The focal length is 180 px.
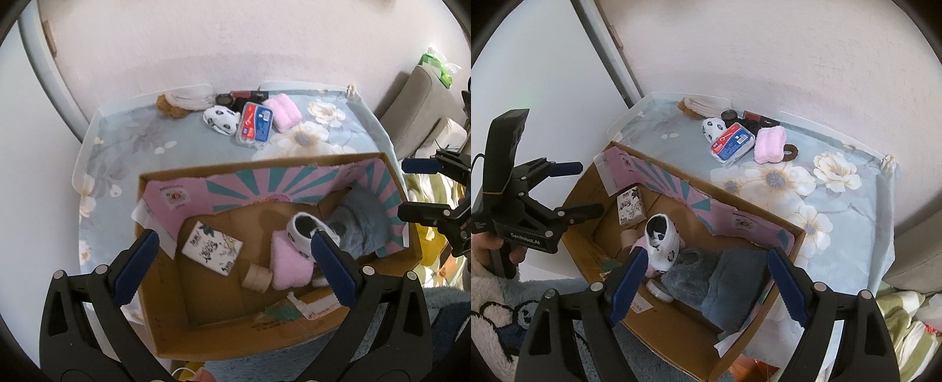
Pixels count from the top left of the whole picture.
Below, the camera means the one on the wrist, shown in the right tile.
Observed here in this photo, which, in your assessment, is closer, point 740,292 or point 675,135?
point 740,292

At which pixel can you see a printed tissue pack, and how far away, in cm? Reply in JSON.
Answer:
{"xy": [631, 207], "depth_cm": 27.5}

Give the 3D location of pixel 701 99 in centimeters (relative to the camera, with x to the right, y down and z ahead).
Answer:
(-0.7, -23.1, 37.5)

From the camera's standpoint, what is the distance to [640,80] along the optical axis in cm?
40.5

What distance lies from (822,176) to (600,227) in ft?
1.308

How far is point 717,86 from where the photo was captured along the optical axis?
1.115ft

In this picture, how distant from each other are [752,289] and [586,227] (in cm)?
27.5

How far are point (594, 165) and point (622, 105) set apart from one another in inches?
11.02

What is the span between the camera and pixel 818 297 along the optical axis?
6.1 cm

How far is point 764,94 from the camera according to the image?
29.6 centimetres

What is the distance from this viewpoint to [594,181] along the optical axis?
26.2 cm

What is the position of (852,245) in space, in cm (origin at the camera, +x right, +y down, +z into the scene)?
(21.7, 6.8, 19.4)

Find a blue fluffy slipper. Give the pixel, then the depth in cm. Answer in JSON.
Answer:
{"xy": [724, 279], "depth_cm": 17.9}

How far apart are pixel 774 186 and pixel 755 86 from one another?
202mm

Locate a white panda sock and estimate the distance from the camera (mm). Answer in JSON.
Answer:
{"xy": [662, 244], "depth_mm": 191}

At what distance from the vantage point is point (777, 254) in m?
0.097

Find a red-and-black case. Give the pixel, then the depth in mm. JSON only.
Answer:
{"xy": [761, 119], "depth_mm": 329}

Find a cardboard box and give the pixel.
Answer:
(665,347)

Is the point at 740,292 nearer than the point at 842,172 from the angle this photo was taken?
Yes

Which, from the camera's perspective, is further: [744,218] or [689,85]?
[689,85]

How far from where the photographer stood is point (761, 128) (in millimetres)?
297

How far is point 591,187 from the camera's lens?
259 millimetres

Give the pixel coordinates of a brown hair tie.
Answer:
(790, 153)
